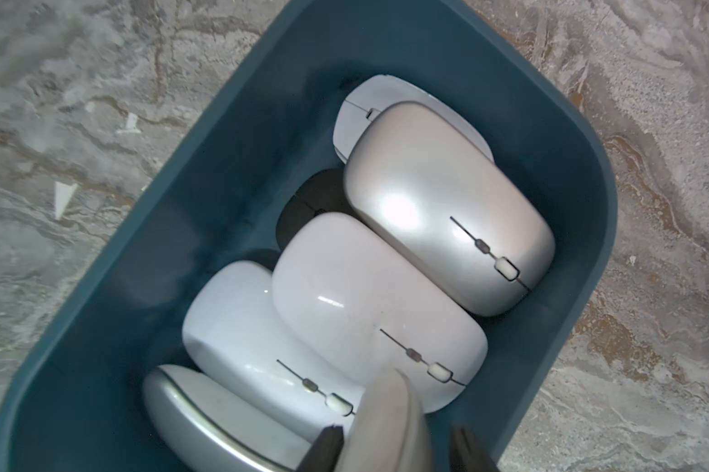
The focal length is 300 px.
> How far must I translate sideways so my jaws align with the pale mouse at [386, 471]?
4 mm to the left
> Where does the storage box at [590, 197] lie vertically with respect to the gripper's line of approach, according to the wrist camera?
51 mm up
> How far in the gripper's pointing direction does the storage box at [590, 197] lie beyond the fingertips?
~82 mm
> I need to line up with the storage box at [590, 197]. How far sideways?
90 mm to the right
